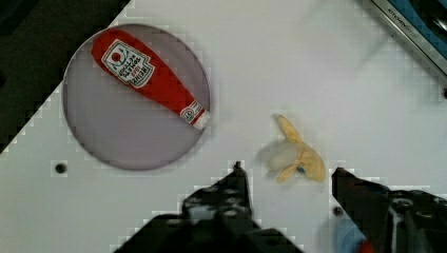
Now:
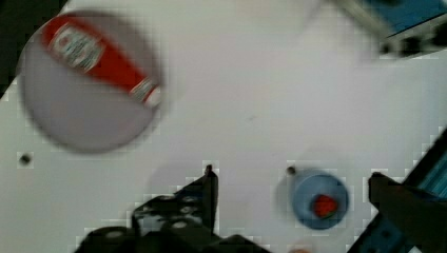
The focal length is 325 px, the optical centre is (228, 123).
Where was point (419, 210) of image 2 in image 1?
on the gripper
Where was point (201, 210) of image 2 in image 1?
on the gripper
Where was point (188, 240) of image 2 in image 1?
on the gripper
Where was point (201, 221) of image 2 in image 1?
on the gripper
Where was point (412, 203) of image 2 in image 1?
on the gripper
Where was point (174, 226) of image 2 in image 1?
on the gripper
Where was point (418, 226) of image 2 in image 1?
on the gripper
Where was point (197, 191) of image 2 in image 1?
on the gripper
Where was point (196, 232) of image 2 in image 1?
on the gripper
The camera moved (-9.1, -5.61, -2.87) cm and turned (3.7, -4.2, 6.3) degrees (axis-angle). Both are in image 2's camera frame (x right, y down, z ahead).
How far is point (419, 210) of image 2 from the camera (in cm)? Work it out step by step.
Same point in image 1: it moves with the camera, so can't triangulate
Depth by eye ≈ 13.1 cm
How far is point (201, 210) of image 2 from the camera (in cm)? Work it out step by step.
Same point in image 1: it moves with the camera, so can't triangulate
Depth by eye ≈ 11.4 cm
